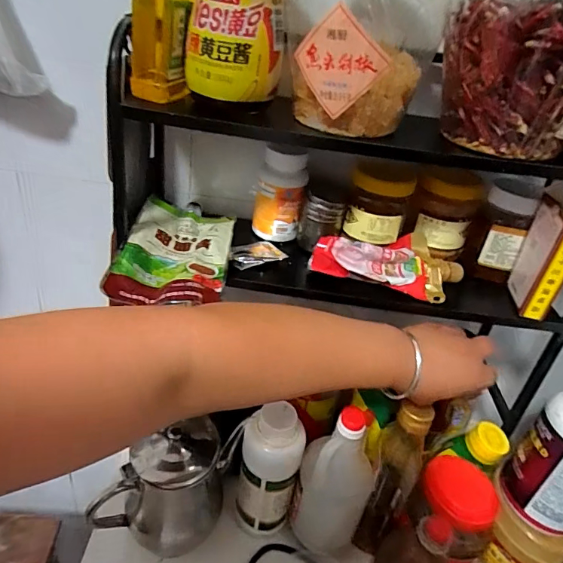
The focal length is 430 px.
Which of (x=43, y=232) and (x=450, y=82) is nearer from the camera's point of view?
(x=450, y=82)

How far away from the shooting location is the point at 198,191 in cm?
56.0

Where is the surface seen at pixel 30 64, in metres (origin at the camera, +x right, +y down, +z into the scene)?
(-0.280, -0.243, 0.442)

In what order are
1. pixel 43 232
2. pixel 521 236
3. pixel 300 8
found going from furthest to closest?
1. pixel 43 232
2. pixel 521 236
3. pixel 300 8

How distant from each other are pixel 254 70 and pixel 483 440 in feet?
1.62

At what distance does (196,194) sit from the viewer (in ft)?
1.85

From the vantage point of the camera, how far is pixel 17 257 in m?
0.65

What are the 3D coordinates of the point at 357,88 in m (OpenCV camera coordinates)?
(0.063, -0.161, 0.343)

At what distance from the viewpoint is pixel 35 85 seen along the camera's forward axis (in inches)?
17.71

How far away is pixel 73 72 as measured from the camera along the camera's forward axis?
0.70 meters

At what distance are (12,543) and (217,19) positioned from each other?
95.9 cm

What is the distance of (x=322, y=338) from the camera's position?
1.196ft

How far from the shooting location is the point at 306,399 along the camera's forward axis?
0.61 m

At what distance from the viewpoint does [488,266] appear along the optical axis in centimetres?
51.3

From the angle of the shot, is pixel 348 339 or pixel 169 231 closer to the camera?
pixel 348 339

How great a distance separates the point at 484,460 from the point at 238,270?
369 mm

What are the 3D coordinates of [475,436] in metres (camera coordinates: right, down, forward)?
(0.232, 0.183, 0.553)

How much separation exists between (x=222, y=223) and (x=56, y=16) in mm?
433

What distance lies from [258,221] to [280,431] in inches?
9.61

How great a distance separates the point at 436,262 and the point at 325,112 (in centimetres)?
23.1

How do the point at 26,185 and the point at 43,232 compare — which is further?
the point at 43,232

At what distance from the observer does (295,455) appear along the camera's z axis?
20.50 inches

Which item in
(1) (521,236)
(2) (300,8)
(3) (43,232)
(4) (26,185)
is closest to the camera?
(2) (300,8)
